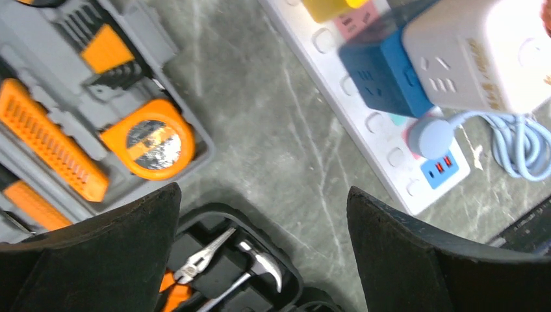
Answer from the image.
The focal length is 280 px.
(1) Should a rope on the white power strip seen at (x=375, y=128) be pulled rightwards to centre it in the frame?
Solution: no
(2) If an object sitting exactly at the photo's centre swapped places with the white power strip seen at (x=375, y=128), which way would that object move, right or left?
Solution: right
